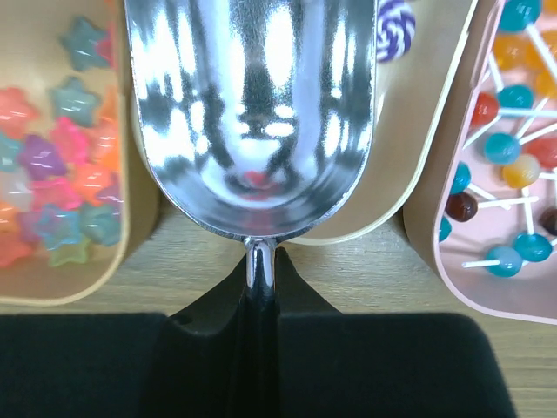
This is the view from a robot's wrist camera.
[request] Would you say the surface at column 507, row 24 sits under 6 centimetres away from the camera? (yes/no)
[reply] No
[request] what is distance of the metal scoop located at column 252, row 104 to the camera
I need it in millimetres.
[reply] 94 millimetres, roughly.
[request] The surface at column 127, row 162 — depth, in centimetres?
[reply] Around 11.6 centimetres.
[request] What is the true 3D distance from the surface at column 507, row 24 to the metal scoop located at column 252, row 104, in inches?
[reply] Around 4.5 inches.
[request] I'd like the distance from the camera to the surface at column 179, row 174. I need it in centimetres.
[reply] Looks like 9.9 centimetres.
